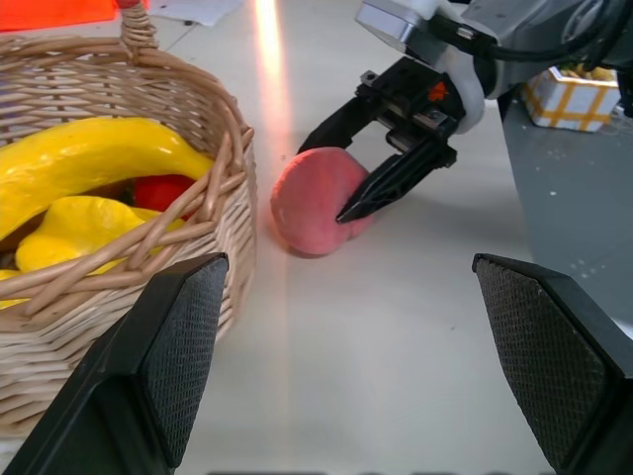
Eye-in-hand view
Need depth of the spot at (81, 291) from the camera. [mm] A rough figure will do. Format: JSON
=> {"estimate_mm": 125}
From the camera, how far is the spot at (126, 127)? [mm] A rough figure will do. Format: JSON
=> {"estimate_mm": 221}
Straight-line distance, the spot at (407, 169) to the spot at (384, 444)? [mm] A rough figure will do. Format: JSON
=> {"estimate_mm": 151}
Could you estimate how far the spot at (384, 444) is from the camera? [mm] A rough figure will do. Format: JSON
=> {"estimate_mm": 182}
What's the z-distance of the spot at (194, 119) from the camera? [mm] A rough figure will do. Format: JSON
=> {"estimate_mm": 238}
